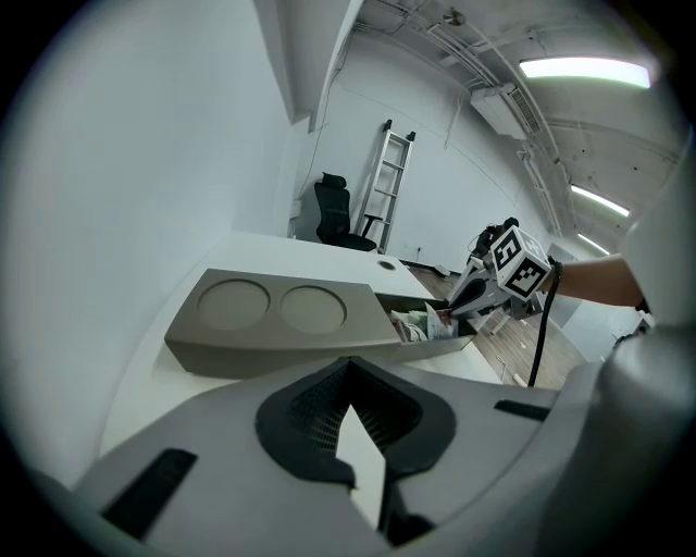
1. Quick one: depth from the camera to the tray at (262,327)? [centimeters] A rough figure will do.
14cm
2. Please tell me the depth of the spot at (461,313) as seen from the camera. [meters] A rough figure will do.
0.26m
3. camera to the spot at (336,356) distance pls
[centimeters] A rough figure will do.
16cm
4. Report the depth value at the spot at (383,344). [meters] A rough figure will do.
0.17m
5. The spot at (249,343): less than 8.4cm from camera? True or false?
false
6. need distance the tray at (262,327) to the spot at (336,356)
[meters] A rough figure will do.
0.08m
